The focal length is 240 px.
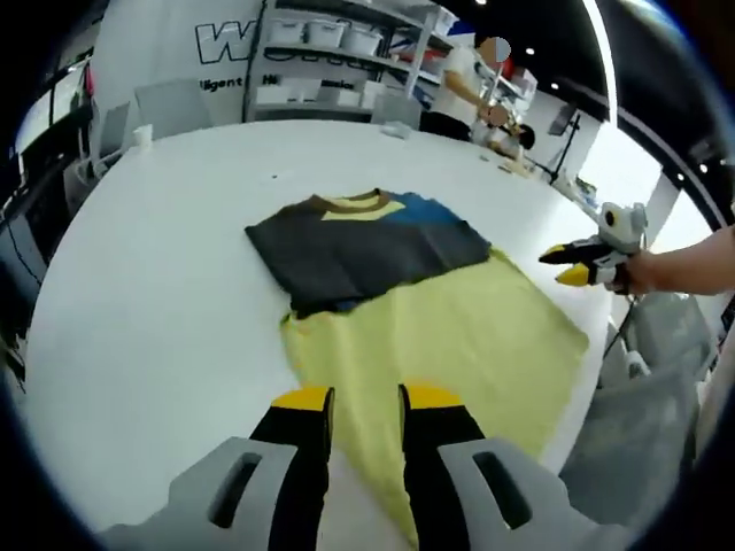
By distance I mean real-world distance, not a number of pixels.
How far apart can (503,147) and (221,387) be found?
2196mm

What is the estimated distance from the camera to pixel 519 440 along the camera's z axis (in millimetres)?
153

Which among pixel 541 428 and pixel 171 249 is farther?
pixel 171 249

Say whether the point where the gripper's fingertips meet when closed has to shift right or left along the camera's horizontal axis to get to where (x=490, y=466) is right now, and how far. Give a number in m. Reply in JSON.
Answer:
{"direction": "right", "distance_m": 0.034}

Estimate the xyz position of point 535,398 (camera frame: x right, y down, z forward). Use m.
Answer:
(0.170, 0.128, 0.187)

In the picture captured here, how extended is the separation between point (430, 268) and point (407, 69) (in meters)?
2.474

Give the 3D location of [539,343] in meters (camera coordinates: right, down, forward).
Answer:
(0.207, 0.085, 0.242)

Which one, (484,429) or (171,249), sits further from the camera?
(171,249)

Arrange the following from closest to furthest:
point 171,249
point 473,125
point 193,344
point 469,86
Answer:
point 193,344, point 171,249, point 469,86, point 473,125

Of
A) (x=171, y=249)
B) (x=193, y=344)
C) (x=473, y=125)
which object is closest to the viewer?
(x=193, y=344)

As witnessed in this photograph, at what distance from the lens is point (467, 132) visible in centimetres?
133.7

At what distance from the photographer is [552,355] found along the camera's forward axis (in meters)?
0.233

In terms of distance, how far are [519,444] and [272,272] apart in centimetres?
29.1

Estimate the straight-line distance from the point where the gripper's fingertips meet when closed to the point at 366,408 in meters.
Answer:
0.056

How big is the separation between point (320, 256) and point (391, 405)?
0.534 feet

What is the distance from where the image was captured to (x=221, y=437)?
0.115 metres

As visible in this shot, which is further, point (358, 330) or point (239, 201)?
point (239, 201)

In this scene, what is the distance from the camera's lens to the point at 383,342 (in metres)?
0.202

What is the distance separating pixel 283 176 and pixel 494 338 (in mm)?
417

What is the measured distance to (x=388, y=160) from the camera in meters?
0.590

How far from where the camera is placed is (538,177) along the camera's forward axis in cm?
140.5

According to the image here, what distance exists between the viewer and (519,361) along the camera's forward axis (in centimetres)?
21.8

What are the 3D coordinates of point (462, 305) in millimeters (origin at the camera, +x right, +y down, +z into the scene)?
(100, 34, 258)

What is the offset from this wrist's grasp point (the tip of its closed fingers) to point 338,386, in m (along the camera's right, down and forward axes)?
(-0.022, 0.031, 0.040)

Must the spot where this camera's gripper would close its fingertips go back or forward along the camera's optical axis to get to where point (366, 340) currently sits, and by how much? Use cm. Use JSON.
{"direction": "forward", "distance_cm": 7.5}

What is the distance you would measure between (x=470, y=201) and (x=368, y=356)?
1.504 ft

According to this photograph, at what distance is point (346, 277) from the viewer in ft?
0.769
